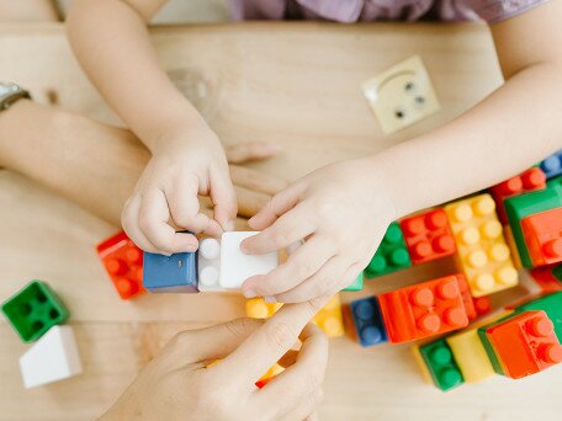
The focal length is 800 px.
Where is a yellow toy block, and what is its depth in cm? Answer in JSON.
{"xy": [481, 245], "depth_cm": 50.9}
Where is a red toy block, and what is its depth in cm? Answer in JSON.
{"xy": [423, 309], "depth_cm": 48.9}
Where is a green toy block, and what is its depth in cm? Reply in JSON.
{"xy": [390, 254], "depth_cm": 51.0}
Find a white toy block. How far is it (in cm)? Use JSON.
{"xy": [51, 358], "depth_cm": 50.5}
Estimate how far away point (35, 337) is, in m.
0.523
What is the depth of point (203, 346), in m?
0.445
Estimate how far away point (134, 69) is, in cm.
50.7
